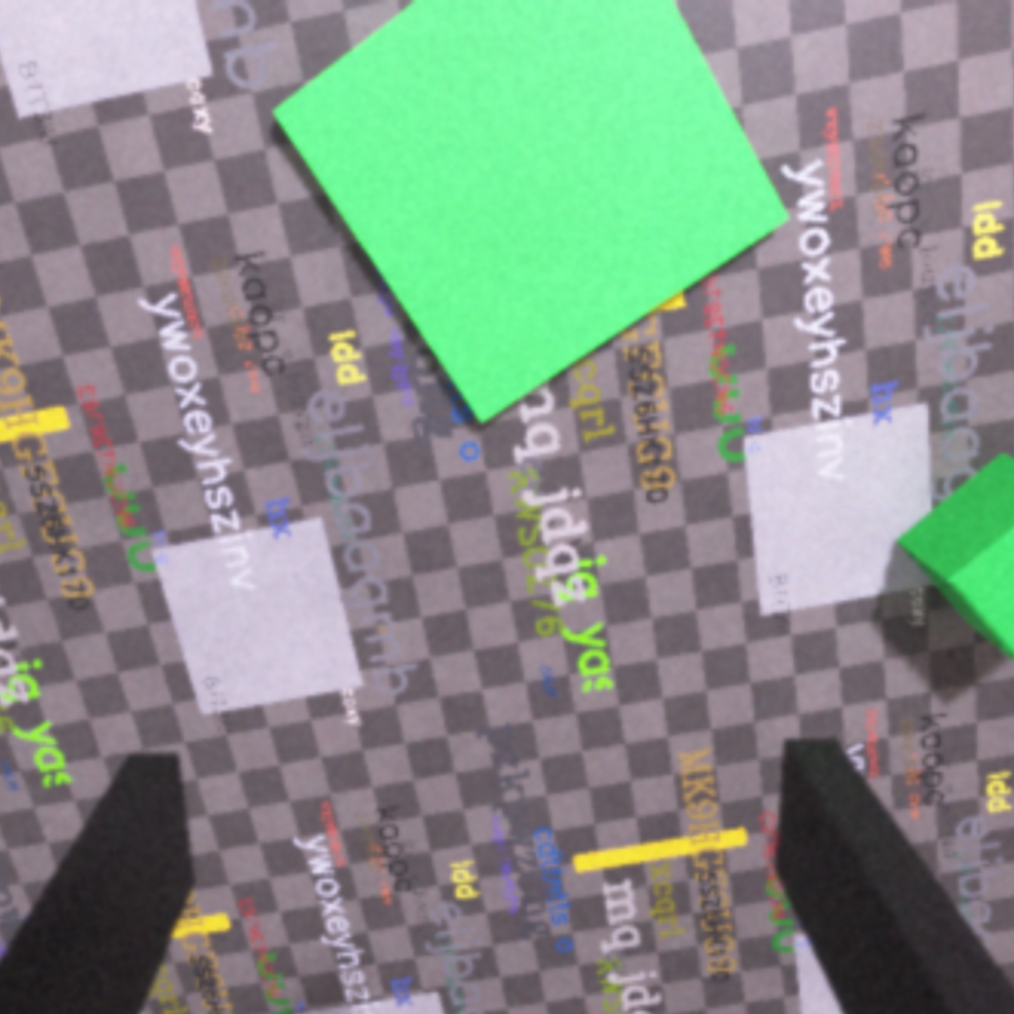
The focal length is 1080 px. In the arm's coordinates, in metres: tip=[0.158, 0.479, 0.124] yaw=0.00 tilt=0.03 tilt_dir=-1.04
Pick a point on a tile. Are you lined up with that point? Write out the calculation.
Tile: pixel (531, 176)
Spot straight below the gripper: (458, 395)
Offset right in the picture ≈ 0.021 m
Offset up in the picture ≈ 0.057 m
Picture right, in the arm's axes = (cos(yaw), sin(yaw)) = (cos(0.00), sin(0.00)) = (1.000, 0.000)
Picture up, in the arm's axes = (-sin(yaw), cos(yaw)) = (0.000, 1.000)
Move = offset right × picture right + offset up × picture up = 0.021 × (1.000, 0.000) + 0.057 × (0.000, 1.000) = (0.021, 0.057) m
New position = tip + move = (0.158, 0.479) + (0.021, 0.057) = (0.179, 0.536) m
Distance to move = √(0.021² + 0.057²) = 0.061 m
Lined up (within 0.02 m)? 0.061 ≥ 0.02, so no
